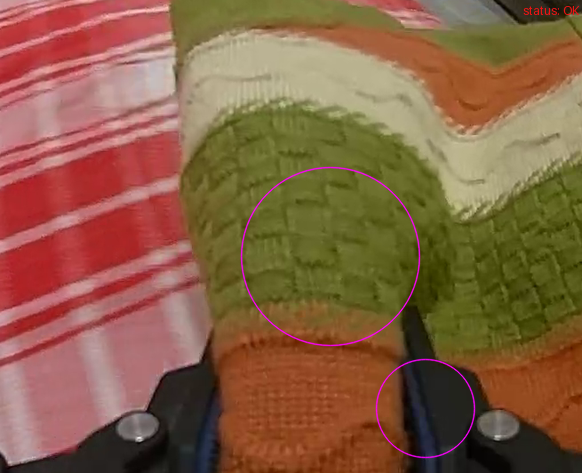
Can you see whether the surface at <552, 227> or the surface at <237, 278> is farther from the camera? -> The surface at <552, 227>.
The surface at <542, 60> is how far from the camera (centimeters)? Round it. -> Around 18 centimetres.
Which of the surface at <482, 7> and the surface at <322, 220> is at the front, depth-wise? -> The surface at <322, 220>.
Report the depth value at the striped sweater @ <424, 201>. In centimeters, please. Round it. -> Around 13 centimetres.
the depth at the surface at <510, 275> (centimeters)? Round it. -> Around 14 centimetres.
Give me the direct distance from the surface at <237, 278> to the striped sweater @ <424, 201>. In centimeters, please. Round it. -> Around 5 centimetres.
